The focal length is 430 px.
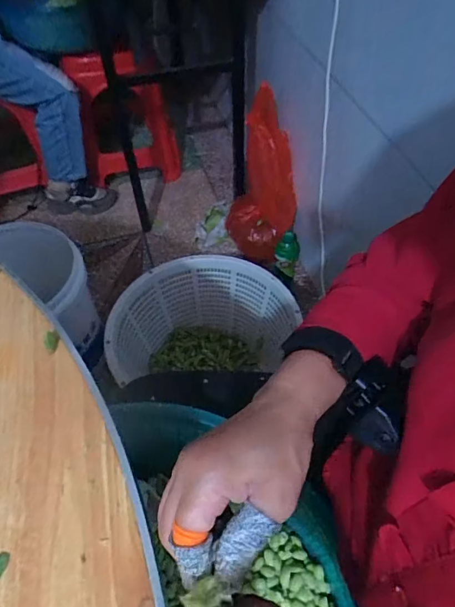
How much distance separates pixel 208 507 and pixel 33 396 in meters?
0.189

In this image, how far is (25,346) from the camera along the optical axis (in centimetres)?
36.9

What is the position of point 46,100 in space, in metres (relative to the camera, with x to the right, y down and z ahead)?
(-0.572, -0.644, 1.347)

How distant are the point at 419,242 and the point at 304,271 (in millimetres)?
1171

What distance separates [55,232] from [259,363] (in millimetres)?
647

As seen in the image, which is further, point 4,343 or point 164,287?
point 164,287

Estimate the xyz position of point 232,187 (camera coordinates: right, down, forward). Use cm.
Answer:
(2.3, -50.0, 183.1)

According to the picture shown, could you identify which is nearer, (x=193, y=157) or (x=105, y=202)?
(x=105, y=202)

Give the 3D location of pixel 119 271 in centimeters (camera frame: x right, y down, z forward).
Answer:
(-38.3, -11.5, 150.8)

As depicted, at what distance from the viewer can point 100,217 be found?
5.822ft

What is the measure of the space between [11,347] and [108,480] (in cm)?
15.1

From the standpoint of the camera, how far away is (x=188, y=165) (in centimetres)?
201.6

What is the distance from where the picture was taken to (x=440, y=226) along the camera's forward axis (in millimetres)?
299

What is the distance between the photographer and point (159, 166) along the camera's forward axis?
1764mm

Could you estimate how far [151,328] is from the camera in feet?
3.807

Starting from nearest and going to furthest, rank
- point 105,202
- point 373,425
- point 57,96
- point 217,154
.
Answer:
point 373,425
point 57,96
point 105,202
point 217,154

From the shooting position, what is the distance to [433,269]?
1.011ft

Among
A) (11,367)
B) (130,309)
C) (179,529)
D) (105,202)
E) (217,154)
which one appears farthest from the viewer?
(217,154)

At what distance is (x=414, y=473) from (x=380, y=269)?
0.152 m

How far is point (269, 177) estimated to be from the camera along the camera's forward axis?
1.320 m

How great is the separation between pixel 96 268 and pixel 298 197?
2.418 ft

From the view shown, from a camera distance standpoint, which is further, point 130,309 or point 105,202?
point 105,202

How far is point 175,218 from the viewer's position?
5.496 feet
